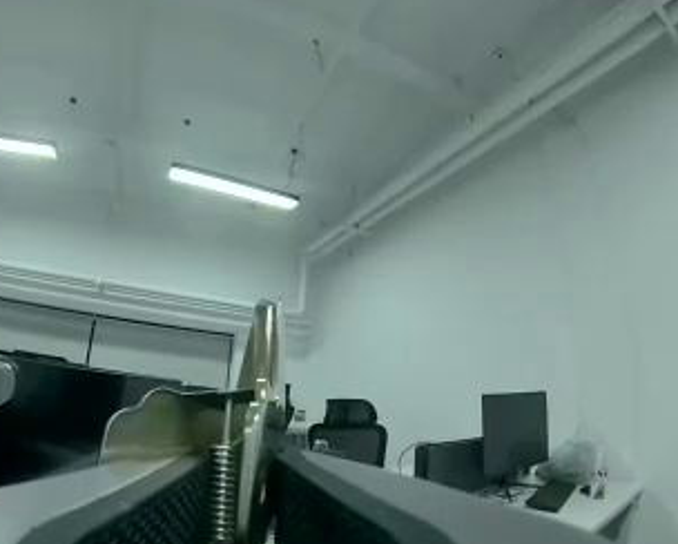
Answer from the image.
depth at the spot at [335, 259] (meters): 4.5
the spot at [386, 268] depth (from camera) (meters): 3.6
estimated 3D distance, the spot at [199, 108] to the spot at [386, 268] (meters): 2.4
